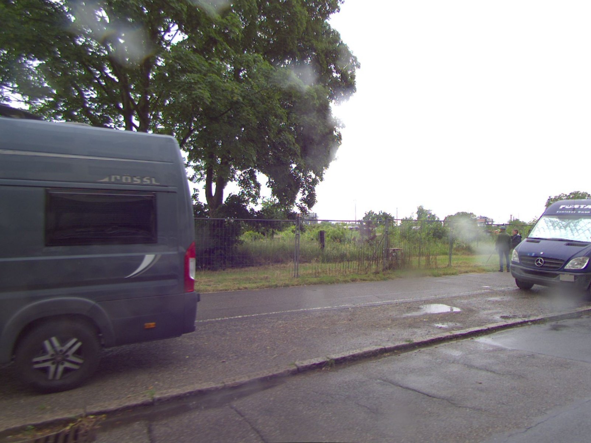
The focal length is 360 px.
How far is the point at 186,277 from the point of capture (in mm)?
4424

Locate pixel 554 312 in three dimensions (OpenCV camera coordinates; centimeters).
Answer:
(526, 178, 710)

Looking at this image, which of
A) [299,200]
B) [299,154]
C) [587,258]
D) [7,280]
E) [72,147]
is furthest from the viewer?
[299,200]

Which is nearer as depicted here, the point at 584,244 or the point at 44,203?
the point at 44,203

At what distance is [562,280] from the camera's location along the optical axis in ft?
28.1

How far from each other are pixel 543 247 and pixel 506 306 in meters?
2.55

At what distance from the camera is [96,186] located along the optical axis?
396 cm

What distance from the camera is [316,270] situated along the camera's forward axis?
12.7 m

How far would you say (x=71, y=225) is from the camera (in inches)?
154

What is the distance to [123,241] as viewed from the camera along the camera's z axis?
13.3 feet

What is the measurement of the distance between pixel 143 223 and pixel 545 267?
9.28 m

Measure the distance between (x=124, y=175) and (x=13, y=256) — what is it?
1243 millimetres

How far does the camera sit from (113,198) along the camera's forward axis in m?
4.08

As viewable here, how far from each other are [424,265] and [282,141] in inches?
280

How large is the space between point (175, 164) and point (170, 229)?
28.4 inches

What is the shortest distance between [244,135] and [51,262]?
27.6 feet

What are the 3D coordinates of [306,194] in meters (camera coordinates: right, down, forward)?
(0.55, -1.27, 18.03)

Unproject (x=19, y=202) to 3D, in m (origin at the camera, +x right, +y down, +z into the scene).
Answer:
(-2.65, -0.18, 3.66)

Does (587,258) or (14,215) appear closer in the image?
(14,215)

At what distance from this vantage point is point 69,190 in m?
3.87

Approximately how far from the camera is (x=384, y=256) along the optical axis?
42.4 feet

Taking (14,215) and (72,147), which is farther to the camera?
(72,147)

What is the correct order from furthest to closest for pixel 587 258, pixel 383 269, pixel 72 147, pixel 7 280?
pixel 383 269, pixel 587 258, pixel 72 147, pixel 7 280
